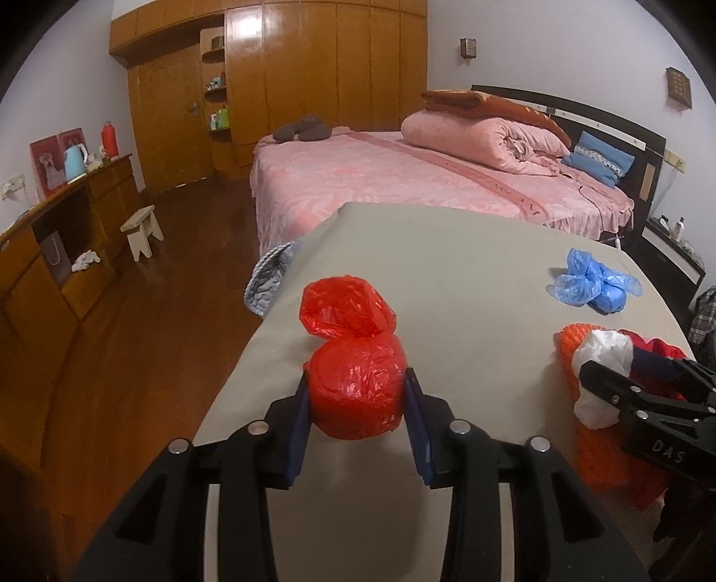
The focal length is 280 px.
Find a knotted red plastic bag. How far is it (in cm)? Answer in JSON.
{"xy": [356, 372], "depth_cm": 10.4}
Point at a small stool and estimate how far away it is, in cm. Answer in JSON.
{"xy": [142, 223], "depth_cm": 129.4}
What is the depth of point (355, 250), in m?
0.299
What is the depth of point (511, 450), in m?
0.066
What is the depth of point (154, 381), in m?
0.750
